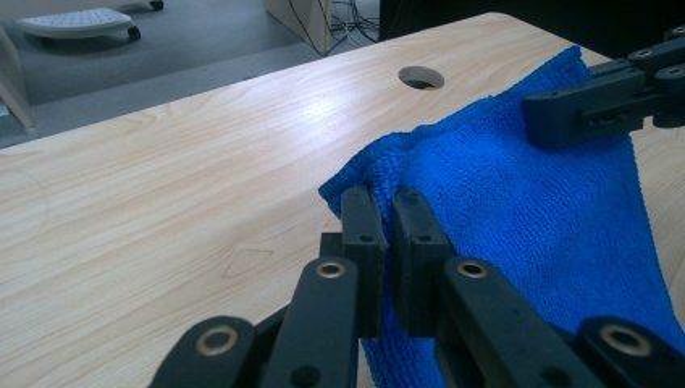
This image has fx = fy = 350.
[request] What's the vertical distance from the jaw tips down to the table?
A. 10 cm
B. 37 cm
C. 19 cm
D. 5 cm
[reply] A
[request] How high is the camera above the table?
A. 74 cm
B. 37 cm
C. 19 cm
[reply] C
